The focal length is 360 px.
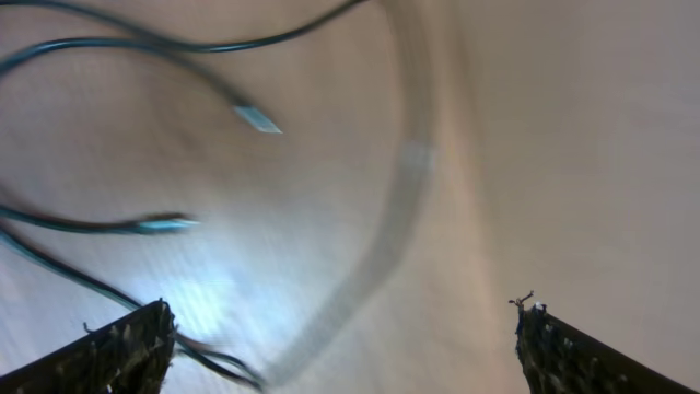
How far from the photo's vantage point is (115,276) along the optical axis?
22.9 cm

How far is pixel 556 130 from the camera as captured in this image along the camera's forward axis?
29.6cm

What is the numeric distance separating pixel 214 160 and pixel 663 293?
351 mm

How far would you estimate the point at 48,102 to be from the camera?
0.209 m

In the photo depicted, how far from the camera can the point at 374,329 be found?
0.328m

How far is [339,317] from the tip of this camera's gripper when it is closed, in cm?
22.6

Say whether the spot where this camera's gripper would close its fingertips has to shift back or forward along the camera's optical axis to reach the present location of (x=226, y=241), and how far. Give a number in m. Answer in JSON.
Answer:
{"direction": "forward", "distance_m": 0.167}

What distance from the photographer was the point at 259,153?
10.68 inches

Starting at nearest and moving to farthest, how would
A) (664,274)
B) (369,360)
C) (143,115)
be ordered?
(143,115)
(664,274)
(369,360)

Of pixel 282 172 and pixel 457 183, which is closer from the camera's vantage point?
pixel 282 172

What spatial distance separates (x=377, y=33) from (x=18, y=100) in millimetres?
260

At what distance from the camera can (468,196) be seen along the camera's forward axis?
1.241 feet

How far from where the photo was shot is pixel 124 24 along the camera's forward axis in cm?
22.6

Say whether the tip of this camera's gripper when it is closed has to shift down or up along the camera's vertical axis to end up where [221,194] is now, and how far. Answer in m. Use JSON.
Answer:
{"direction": "up", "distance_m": 0.036}

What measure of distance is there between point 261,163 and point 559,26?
0.249 metres

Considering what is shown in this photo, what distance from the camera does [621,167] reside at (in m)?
0.264

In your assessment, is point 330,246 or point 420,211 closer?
point 330,246

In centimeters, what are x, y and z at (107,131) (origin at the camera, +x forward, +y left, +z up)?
(22.4, 15.5, 4.2)

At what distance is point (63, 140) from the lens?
0.700ft

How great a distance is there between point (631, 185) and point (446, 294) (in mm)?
189

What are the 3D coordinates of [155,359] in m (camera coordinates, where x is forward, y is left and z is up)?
(0.087, 0.048, -0.040)

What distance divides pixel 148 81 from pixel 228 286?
15.2 centimetres

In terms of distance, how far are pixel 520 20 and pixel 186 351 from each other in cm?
36.5

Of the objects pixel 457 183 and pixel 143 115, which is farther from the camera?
pixel 457 183

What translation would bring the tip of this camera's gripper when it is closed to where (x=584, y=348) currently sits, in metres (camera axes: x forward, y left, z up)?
(-0.025, -0.048, 0.004)

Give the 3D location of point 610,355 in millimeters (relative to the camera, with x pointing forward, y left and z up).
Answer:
(67, -50, -30)

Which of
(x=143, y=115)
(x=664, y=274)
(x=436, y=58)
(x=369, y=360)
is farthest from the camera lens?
(x=436, y=58)
